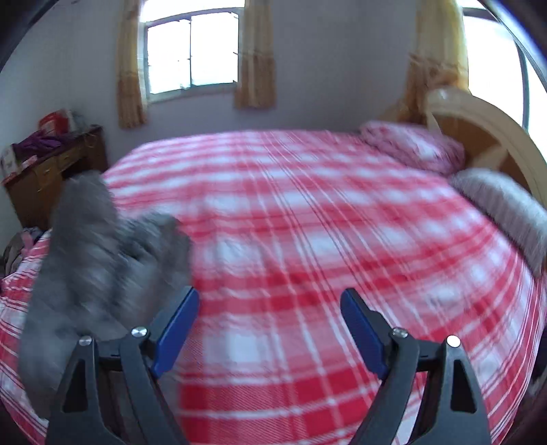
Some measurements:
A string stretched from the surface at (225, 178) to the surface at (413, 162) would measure 0.83 metres.
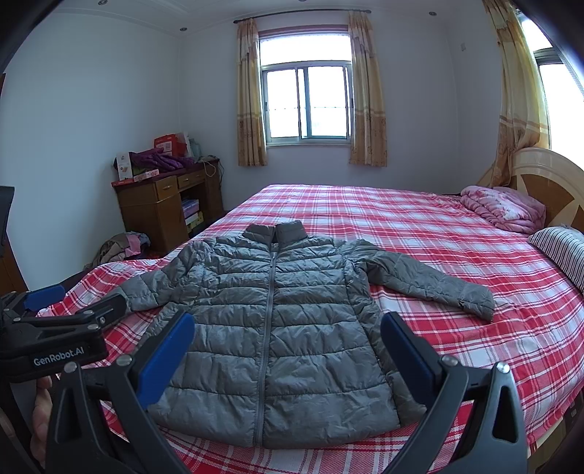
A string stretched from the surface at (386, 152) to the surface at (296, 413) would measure 2.21 metres.
